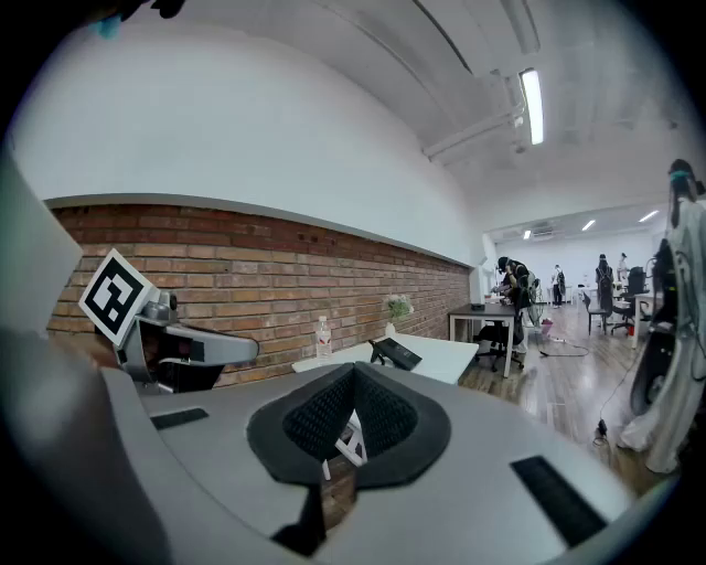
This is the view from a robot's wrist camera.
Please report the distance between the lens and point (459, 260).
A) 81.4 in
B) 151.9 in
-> A
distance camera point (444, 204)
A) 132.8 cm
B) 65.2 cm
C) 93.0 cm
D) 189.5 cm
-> D
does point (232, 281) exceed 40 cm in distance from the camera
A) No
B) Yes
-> B
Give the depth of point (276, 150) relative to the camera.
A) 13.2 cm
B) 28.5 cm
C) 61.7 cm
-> C
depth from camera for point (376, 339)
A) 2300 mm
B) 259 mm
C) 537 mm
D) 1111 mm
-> D
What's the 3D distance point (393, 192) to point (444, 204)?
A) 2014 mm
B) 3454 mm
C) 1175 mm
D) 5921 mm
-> C
